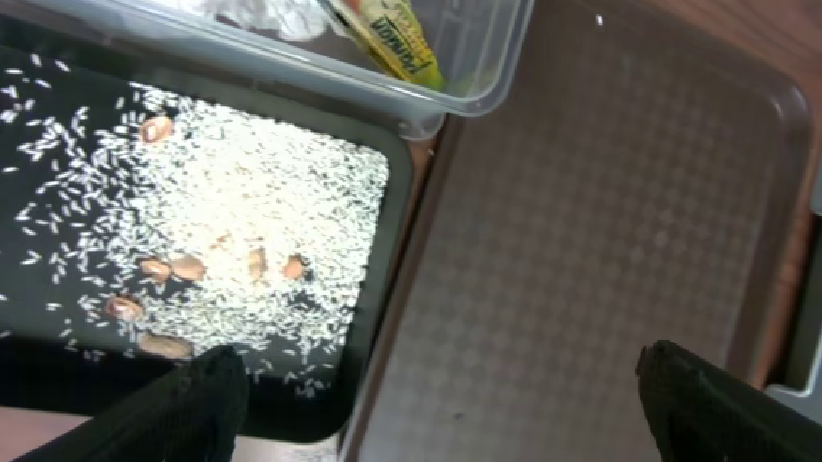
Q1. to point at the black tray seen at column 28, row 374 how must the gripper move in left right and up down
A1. left by 22.8 centimetres, then down by 12.8 centimetres

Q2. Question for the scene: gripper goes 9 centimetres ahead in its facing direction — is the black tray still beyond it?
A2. yes

